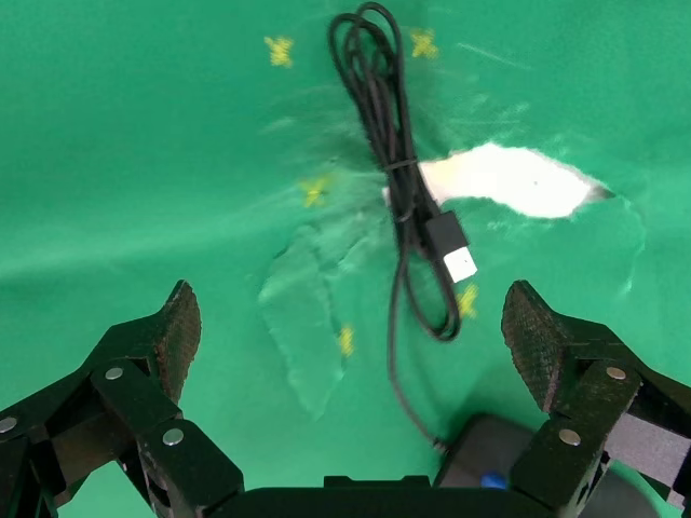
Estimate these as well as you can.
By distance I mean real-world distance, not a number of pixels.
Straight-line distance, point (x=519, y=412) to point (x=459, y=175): 0.122 metres.
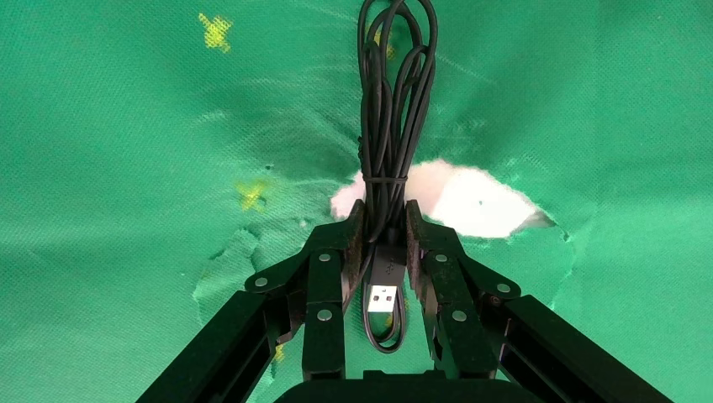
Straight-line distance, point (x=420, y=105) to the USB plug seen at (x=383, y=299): 0.076 metres.
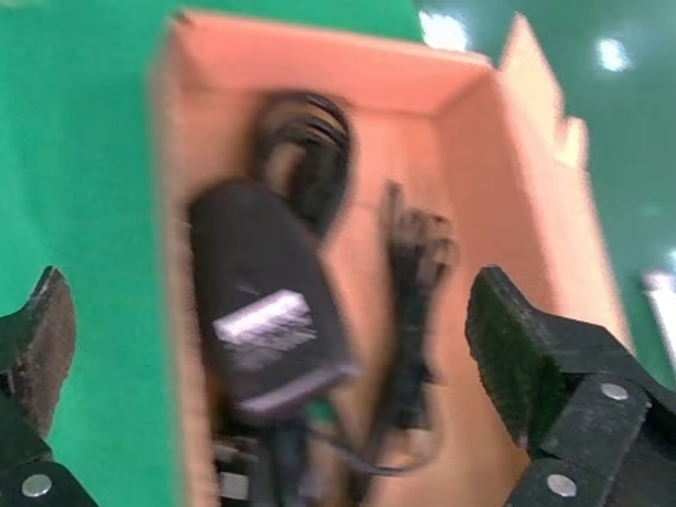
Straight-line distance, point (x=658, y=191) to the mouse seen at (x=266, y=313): 1.325 metres.
